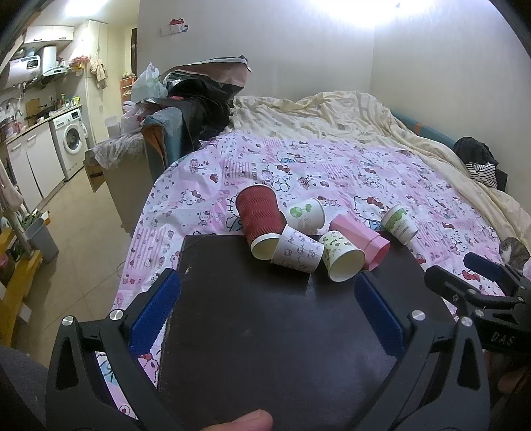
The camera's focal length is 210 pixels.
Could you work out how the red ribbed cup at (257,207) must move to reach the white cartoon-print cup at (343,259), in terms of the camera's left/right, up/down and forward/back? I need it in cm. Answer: Right by 13.8 centimetres; down by 8.4 centimetres; back by 6.3 centimetres
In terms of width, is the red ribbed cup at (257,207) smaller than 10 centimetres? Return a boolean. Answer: True
